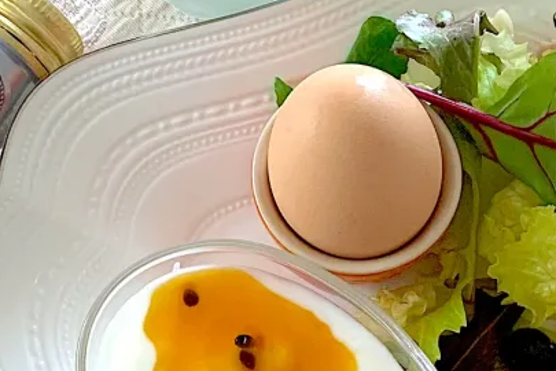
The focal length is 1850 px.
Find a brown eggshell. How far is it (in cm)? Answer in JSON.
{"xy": [354, 162], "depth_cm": 44.9}
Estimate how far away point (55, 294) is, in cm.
47.6
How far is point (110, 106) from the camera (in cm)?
48.3
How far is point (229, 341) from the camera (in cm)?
45.8
